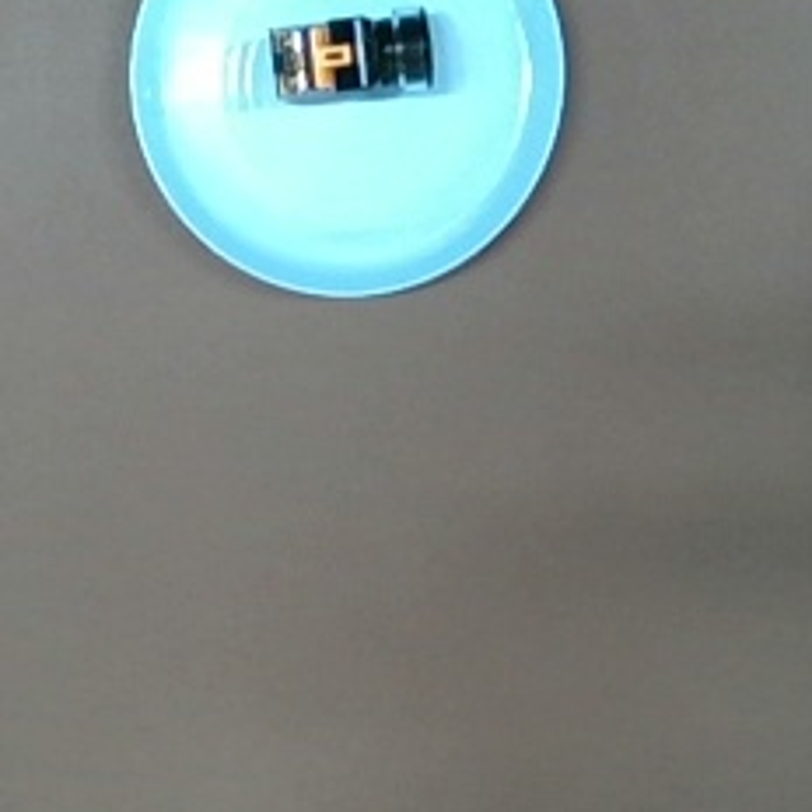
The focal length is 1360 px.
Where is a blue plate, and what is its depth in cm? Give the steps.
Pixel: (379, 190)
Opposite edges: (131, 75), (561, 75)
Span in the image = 561 - 131 = 430 px
True span ~ 18.4 cm
Depth = focal length * true span / span in the image = 1360 * 18.4 / 430 = 58.2 cm
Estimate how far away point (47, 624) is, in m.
0.640
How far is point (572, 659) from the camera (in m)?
0.633
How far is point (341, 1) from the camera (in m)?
0.581
